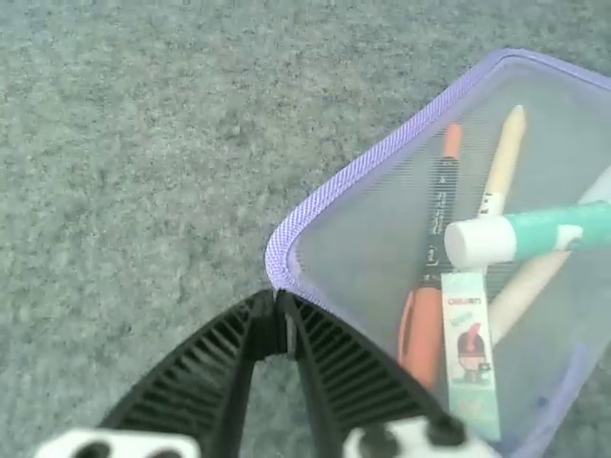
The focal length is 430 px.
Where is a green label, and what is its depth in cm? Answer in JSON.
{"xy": [582, 226], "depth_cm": 18.6}
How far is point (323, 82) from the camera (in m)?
0.260
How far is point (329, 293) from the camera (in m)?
0.191
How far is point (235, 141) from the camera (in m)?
0.232
